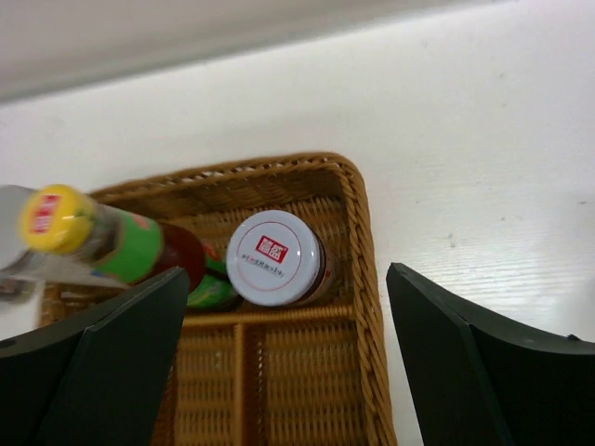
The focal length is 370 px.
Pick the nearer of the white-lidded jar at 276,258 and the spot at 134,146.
The white-lidded jar at 276,258
